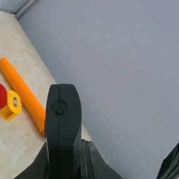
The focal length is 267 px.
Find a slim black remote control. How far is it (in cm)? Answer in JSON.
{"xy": [62, 143], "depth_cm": 10.2}
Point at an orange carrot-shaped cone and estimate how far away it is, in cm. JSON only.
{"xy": [26, 92], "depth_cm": 64.4}
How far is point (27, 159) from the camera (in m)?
0.566
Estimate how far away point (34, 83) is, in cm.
76.1
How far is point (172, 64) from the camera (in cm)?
78.5
